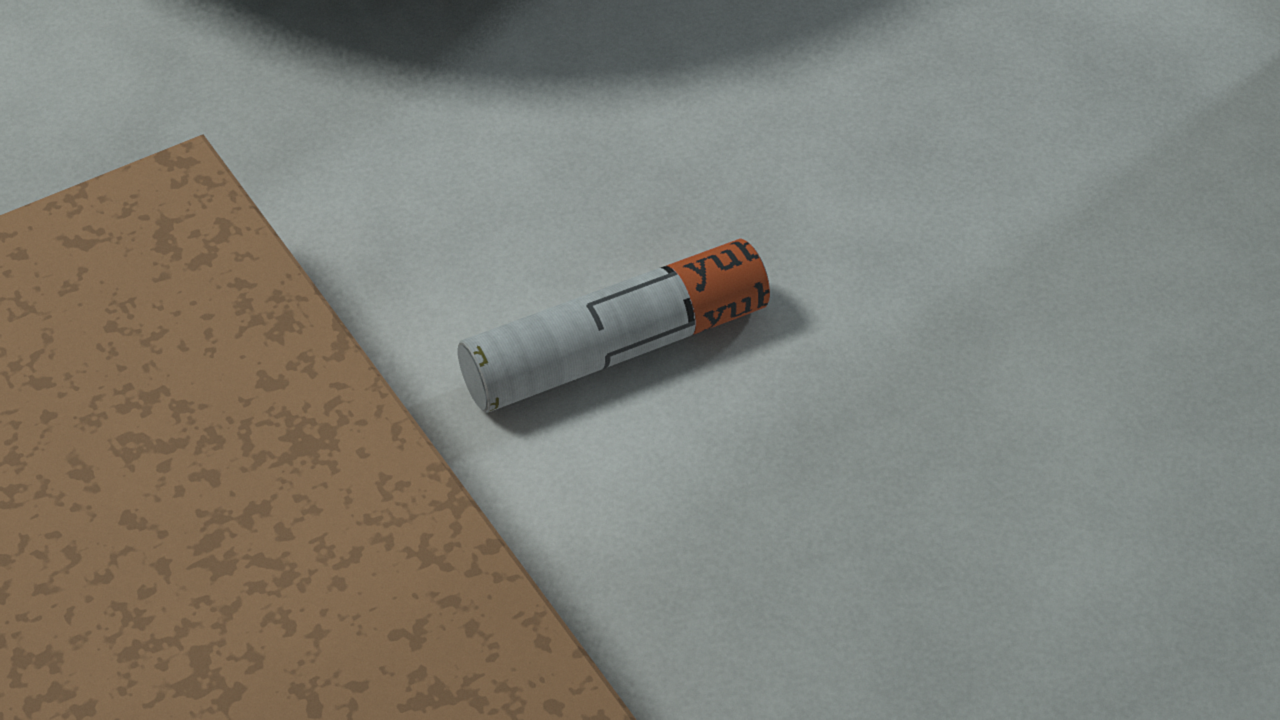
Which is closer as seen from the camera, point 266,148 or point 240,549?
point 240,549

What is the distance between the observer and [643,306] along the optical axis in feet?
0.975

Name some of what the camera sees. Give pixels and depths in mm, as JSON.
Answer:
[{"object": "battery", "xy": [613, 324], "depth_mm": 296}]

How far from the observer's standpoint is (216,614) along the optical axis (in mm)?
250

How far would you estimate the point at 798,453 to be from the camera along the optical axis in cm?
29.3

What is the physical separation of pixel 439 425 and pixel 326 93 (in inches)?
2.78

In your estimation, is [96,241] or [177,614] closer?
[177,614]

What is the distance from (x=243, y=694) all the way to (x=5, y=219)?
0.085 m

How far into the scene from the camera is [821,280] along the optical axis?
12.37 inches

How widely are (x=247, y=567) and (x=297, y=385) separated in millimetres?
28

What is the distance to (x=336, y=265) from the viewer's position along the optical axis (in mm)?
315

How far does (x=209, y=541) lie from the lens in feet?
0.842

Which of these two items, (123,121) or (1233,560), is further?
(123,121)

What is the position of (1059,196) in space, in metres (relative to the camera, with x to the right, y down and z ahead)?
(0.063, -0.025, 0.326)

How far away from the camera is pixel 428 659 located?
246 mm

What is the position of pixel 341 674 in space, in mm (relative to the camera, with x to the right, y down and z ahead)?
(-34, 36, 245)

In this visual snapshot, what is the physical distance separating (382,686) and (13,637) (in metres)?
0.043

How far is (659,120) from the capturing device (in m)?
0.336
